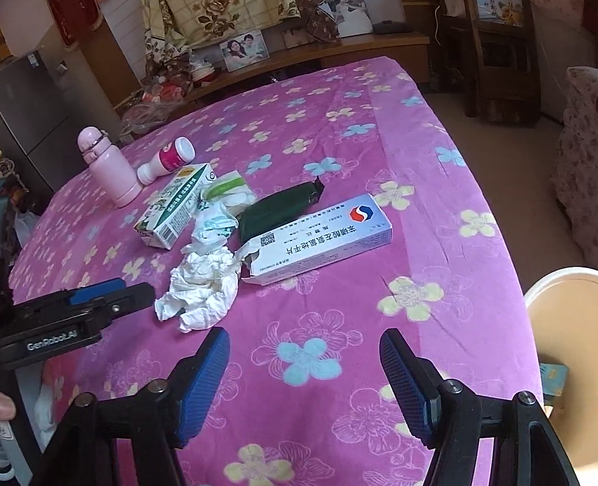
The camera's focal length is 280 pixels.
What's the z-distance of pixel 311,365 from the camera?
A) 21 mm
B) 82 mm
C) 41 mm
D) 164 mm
D
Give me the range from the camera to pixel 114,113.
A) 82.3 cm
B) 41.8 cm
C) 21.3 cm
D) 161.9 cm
D
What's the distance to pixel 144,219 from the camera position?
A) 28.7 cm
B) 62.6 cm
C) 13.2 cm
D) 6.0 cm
A
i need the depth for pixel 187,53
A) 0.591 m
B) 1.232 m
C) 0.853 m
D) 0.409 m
B
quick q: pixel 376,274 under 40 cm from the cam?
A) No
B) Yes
B
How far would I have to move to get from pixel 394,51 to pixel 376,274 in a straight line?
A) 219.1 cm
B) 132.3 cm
B
